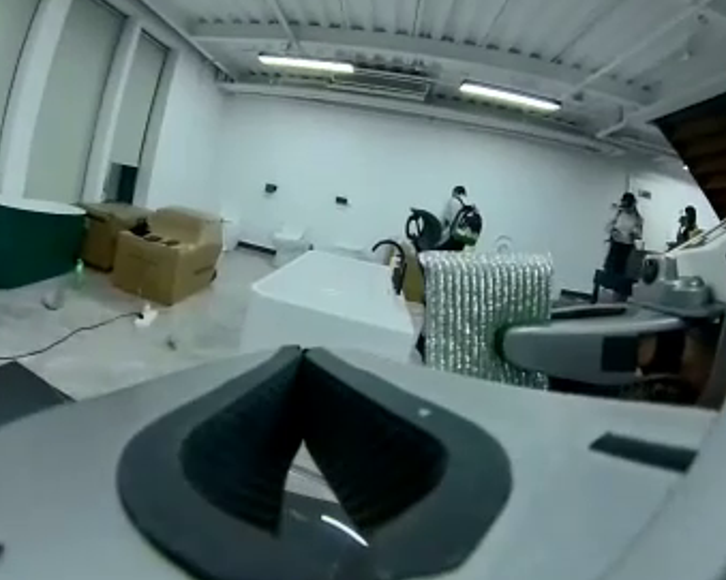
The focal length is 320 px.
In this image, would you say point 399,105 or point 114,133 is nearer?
point 114,133

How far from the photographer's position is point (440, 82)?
3.66 meters

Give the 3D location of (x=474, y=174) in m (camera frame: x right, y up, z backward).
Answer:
(1.702, 1.628, -4.545)

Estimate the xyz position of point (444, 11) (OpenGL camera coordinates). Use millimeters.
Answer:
(887, 2467, -2255)

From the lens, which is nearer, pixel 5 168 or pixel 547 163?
pixel 5 168

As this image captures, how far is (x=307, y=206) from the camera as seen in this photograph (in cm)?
467.7

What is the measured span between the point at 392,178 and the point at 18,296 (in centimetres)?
450.8

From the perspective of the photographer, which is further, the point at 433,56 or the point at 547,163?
the point at 547,163

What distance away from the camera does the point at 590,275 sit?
15.864ft

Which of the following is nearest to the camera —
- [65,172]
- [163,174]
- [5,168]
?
[5,168]

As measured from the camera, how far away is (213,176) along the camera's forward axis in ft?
14.93

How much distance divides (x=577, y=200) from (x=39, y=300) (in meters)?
6.42

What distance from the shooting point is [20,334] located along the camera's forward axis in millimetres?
1198

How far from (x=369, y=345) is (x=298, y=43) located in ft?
10.85

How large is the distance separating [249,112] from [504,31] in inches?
149.88

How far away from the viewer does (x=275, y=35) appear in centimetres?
272.6

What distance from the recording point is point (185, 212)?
2.48 metres

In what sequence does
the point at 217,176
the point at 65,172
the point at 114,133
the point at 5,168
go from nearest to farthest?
the point at 5,168
the point at 65,172
the point at 114,133
the point at 217,176

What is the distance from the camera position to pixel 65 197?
2.27 metres

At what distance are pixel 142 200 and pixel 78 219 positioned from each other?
161.0 cm

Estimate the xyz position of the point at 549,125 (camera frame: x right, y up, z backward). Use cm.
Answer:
(287.4, 223.0, -414.9)

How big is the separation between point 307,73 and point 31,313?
4380 millimetres

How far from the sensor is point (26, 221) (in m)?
1.43
